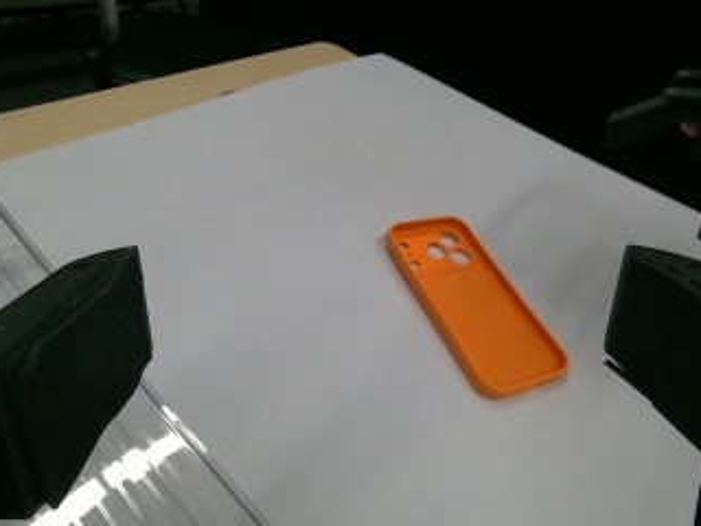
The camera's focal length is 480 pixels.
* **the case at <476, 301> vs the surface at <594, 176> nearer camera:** case at <476, 301>
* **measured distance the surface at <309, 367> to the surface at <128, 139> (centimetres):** 26.4
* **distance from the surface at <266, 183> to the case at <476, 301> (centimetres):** 19.7
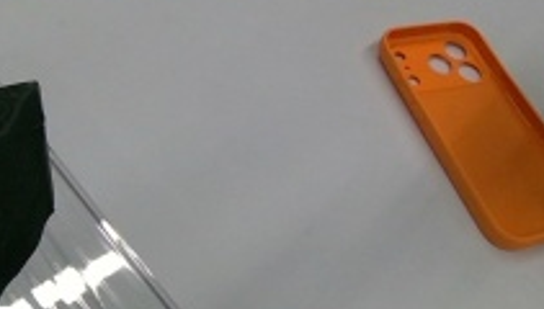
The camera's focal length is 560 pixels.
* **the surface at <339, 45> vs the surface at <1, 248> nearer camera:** surface at <1, 248>
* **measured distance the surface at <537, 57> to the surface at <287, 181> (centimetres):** 22.1
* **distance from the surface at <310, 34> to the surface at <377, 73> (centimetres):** 5.0
